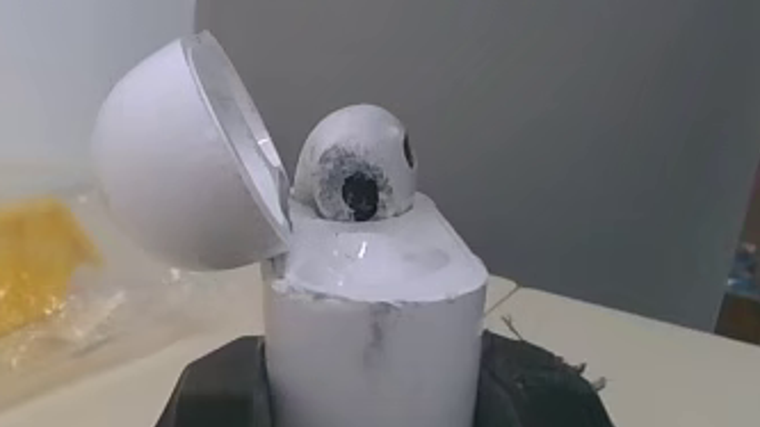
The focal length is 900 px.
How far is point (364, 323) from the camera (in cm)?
7.5
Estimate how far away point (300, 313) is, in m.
0.078
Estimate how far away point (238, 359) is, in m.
0.086
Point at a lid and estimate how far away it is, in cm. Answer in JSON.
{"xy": [186, 160], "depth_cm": 7.3}
